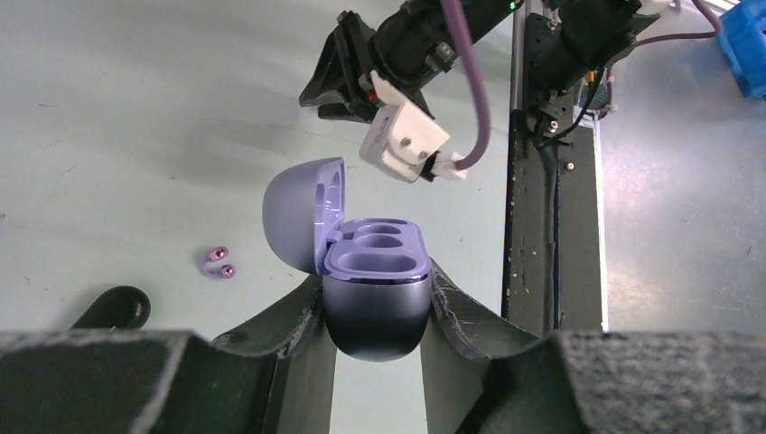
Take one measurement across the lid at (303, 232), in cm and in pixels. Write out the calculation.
Real size: about 2.6 cm
Endpoints: (303, 163), (303, 271)
Size in the image = 271 - 163 = 108 px
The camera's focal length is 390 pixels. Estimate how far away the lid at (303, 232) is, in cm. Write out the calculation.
Depth = focal length * real size / size in the image = 390 * 2.6 / 108 = 9.4 cm
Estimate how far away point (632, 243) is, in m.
0.477
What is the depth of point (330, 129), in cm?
41.8
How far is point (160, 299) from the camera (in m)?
0.326
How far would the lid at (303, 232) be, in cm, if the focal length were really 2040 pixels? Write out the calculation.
Depth = focal length * real size / size in the image = 2040 * 2.6 / 108 = 49.1 cm
